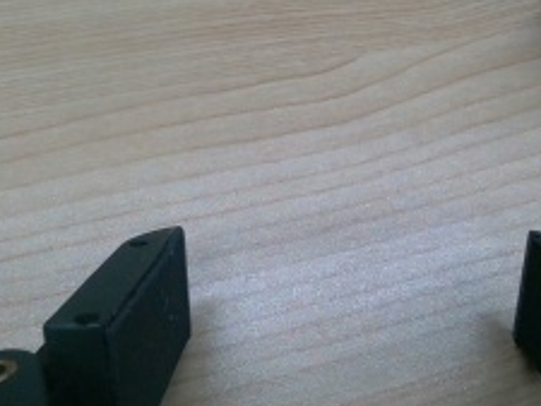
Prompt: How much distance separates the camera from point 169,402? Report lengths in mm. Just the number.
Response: 100

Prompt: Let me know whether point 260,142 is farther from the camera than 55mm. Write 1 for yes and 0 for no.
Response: 1

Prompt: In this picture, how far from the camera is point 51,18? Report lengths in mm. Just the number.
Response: 161

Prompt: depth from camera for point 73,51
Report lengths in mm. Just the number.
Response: 153

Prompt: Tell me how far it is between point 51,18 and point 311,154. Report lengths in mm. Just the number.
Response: 91

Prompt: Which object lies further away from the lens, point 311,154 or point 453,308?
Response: point 311,154

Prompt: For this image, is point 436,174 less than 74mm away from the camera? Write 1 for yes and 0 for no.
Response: 0

